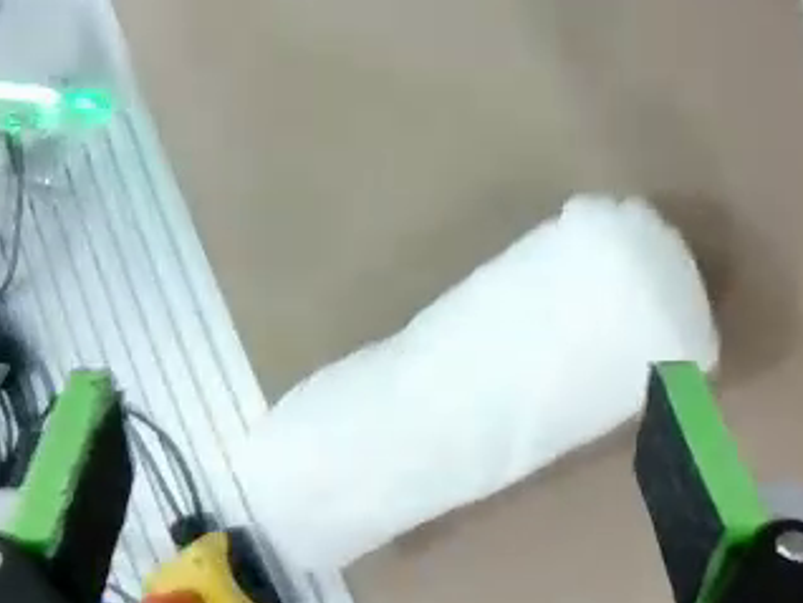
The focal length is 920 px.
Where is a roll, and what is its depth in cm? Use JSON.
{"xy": [521, 364], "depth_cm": 32.0}
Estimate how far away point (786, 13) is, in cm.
35.8
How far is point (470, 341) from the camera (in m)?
0.332
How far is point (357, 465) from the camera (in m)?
0.356
